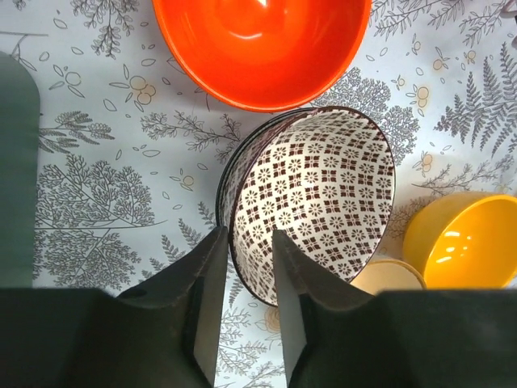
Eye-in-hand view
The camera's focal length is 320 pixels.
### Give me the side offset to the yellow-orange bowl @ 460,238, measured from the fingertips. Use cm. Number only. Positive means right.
19.6

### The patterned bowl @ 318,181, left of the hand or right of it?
right

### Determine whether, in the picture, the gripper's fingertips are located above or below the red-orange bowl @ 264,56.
Below

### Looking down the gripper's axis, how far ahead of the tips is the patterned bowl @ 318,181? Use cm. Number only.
6.6

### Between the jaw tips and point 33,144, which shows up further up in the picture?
Point 33,144

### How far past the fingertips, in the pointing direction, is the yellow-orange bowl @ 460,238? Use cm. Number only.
7.7

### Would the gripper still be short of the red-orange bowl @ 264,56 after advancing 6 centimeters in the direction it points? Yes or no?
Yes

